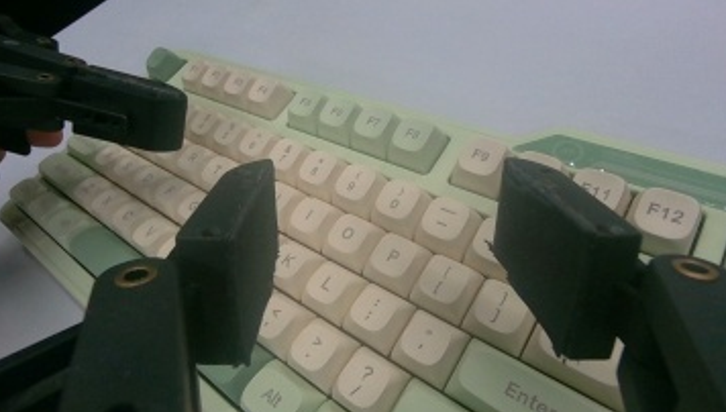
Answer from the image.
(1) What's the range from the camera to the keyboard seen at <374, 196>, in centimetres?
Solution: 16.3 centimetres
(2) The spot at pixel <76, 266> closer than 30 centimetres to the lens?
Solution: Yes
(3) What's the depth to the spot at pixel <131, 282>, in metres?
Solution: 0.068 metres
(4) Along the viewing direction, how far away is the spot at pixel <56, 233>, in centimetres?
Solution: 20.2 centimetres
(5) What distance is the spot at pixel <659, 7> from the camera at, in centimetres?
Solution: 23.5 centimetres
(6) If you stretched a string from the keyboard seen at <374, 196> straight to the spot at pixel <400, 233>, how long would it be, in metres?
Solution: 0.017 metres
